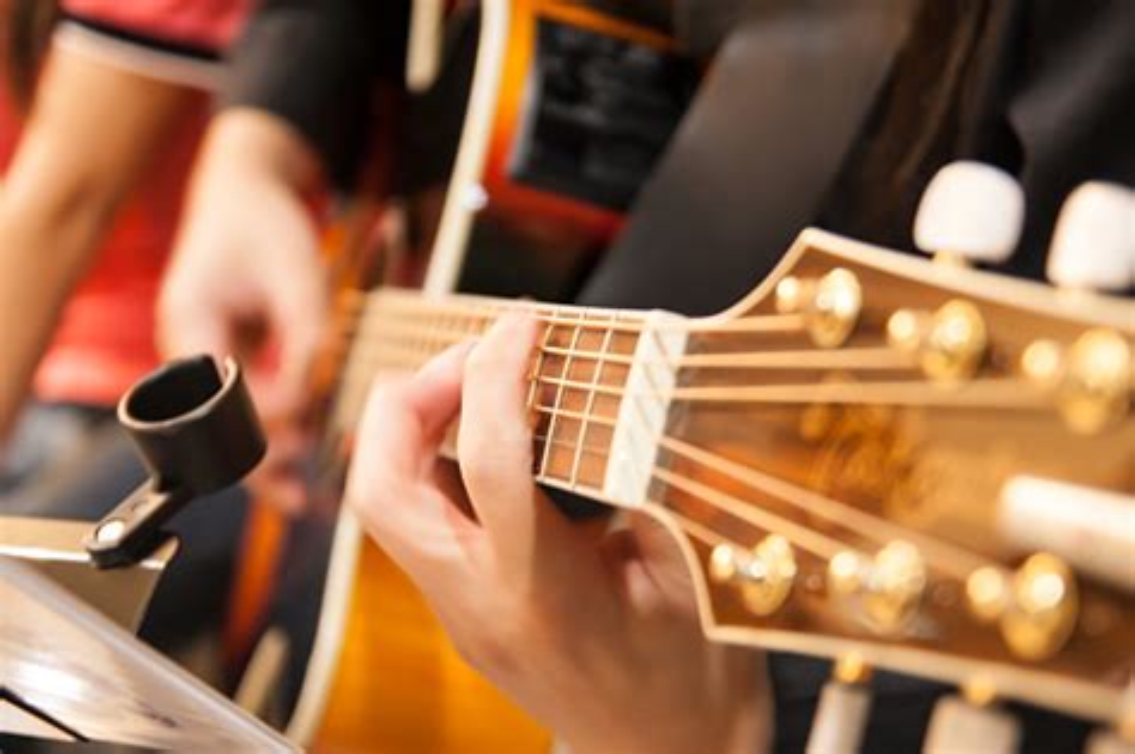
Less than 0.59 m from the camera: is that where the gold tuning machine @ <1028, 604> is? Yes.
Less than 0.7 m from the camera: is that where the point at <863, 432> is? Yes.
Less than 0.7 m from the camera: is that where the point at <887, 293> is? Yes.
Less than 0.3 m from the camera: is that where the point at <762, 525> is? No.
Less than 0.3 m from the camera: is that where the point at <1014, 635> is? No.
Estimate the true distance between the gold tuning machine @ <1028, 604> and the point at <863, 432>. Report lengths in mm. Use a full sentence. The distance separating the gold tuning machine @ <1028, 604> and the point at <863, 432> is roughly 67 mm.
